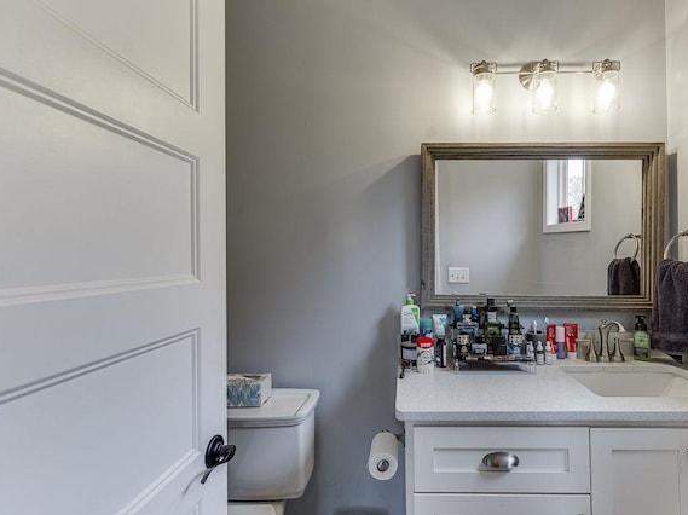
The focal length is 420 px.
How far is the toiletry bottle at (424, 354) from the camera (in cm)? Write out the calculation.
Edges: (425, 335), (425, 373)
Actual size ~ 14.2 cm
Size in the image = 373 - 335 = 38 px
Depth = focal length * actual size / size in the image = 420 * 14.2 / 38 = 156.9 cm
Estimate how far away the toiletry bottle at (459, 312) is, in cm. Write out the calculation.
Edges: (458, 300), (458, 326)
Actual size ~ 10.3 cm
Size in the image = 326 - 300 = 26 px
Depth = focal length * actual size / size in the image = 420 * 10.3 / 26 = 166.4 cm
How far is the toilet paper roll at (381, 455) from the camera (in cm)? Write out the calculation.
Edges: (384, 430), (382, 481)
Actual size ~ 15.6 cm
Size in the image = sqrt((384 - 382)**2 + (481 - 430)**2) = 51 px
Depth = focal length * actual size / size in the image = 420 * 15.6 / 51 = 128.5 cm
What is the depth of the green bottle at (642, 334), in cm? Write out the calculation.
Edges: (641, 314), (641, 359)
Actual size ~ 17.4 cm
Size in the image = 359 - 314 = 45 px
Depth = focal length * actual size / size in the image = 420 * 17.4 / 45 = 162.4 cm
